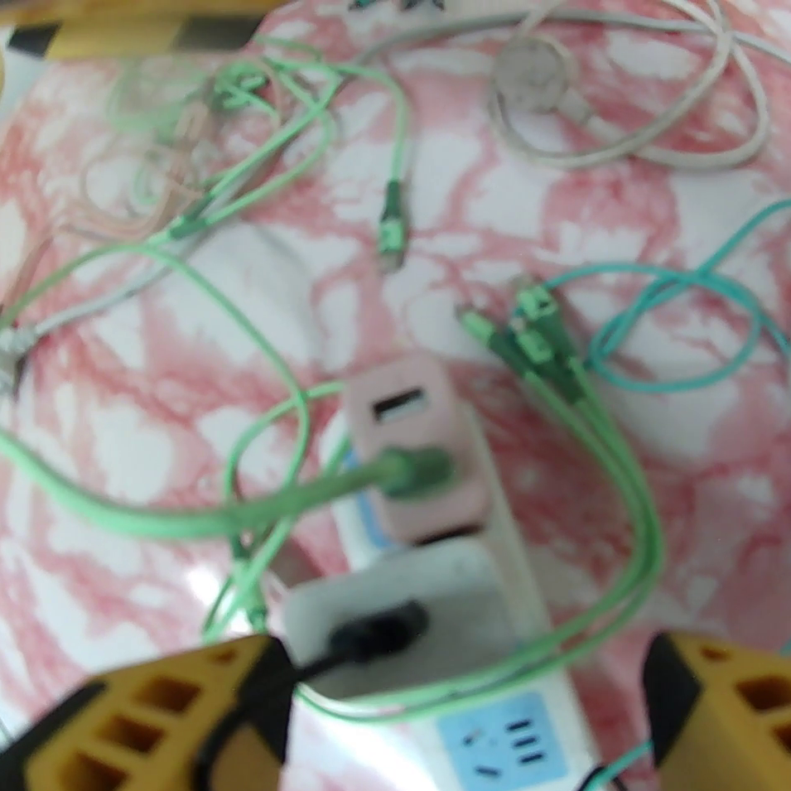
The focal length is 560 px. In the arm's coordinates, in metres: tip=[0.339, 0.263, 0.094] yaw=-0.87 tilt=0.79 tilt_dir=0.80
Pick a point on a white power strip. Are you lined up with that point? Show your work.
White power strip: pixel (507, 761)
Going straight down, the gripper lands at: (495, 646)
Gap right in the image ≈ 0.002 m
Gap up in the image ≈ -0.042 m
Image right, in the arm's axes = (cos(yaw), sin(yaw)) = (cos(-0.87), sin(-0.87)) = (0.645, -0.764)
Image up, in the arm's axes = (-sin(yaw), cos(yaw)) = (0.764, 0.645)
Move = gap right × image right + gap up × image up = 0.002 × (0.645, -0.764) + (-0.042) × (0.764, 0.645) = (-0.031, -0.029) m
New position = tip + move = (0.339, 0.263) + (-0.031, -0.029) = (0.308, 0.234) m
Length of the move = √((-0.031)² + (-0.029)²) = 0.042 m
Lined up (within 0.02 m)? 0.042 ≥ 0.02, so no
